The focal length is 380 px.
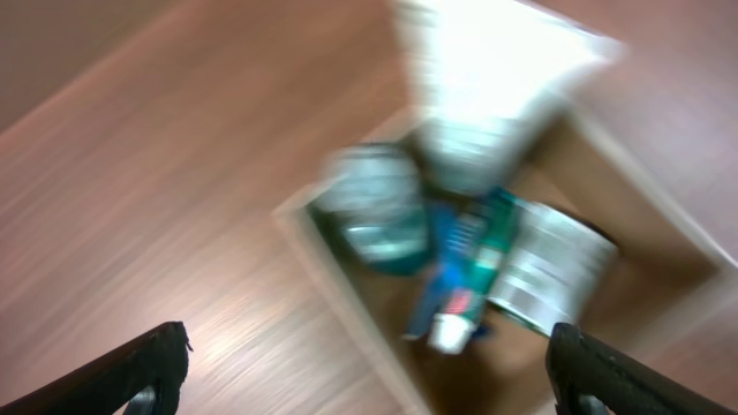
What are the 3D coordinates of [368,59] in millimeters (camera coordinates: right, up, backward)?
(-2, 147, -367)

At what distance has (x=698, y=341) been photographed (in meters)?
0.271

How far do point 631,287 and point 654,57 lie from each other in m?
0.198

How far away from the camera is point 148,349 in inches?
3.10

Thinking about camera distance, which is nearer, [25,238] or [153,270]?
[153,270]

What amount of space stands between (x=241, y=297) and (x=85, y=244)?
0.622 feet

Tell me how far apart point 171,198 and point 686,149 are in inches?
18.36

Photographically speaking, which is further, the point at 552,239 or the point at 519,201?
the point at 519,201

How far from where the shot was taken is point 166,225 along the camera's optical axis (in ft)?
1.229

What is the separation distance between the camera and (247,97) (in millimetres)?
385

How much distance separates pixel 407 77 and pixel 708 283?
27.0cm

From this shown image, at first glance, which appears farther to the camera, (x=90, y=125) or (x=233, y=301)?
(x=90, y=125)

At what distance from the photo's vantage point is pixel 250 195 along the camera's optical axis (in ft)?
1.190

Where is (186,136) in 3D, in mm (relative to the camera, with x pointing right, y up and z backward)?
(-192, 76, -390)

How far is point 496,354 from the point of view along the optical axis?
295 millimetres

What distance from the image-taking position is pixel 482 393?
291 millimetres

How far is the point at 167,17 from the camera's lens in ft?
1.395

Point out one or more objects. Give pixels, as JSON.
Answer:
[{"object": "box", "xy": [336, 289]}]
